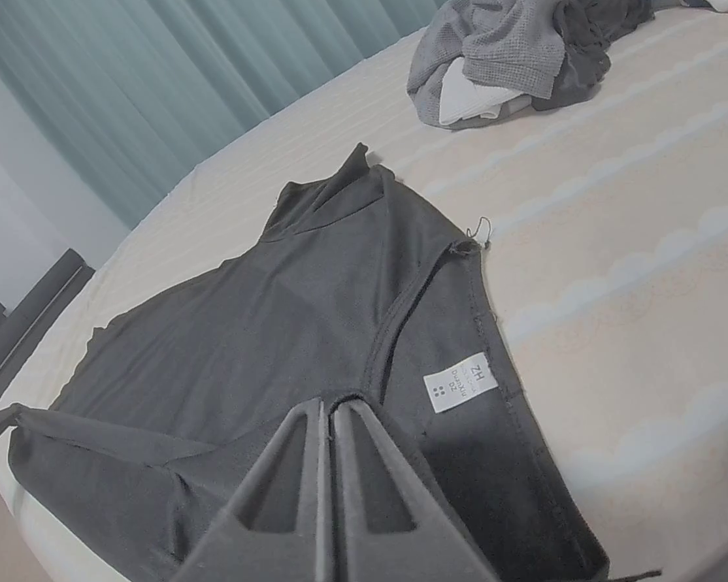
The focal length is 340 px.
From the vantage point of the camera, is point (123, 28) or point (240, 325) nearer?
point (240, 325)

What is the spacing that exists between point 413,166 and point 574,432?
27.3 centimetres

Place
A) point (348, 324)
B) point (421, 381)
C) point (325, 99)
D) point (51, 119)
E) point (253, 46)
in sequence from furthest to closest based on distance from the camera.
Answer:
1. point (51, 119)
2. point (253, 46)
3. point (325, 99)
4. point (348, 324)
5. point (421, 381)

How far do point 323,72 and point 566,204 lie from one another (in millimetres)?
1532

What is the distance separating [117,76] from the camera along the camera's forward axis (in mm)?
1334

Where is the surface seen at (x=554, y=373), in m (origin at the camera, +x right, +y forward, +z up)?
(0.086, 0.146, -0.039)

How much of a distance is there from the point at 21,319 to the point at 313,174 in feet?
7.564

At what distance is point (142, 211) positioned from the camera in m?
2.127

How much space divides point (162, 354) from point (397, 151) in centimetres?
34.7

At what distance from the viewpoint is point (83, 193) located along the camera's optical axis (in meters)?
1.928

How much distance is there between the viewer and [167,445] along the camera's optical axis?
0.729 feet

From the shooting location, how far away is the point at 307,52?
1284mm

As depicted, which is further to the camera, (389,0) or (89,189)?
(89,189)

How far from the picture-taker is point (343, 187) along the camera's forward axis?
0.352 m

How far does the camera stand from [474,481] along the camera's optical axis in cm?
12.9

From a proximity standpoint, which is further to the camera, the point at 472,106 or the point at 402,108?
the point at 402,108

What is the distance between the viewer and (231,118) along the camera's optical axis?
5.066 feet

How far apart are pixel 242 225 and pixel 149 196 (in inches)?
82.77

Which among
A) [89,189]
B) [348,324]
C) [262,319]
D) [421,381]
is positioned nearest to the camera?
[421,381]

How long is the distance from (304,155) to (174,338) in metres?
0.374

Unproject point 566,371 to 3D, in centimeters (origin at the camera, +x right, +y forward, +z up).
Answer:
(9.0, 14.3, -3.8)

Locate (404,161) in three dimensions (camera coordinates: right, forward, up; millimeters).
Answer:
(46, 346, 138)

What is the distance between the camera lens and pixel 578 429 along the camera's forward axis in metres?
0.125
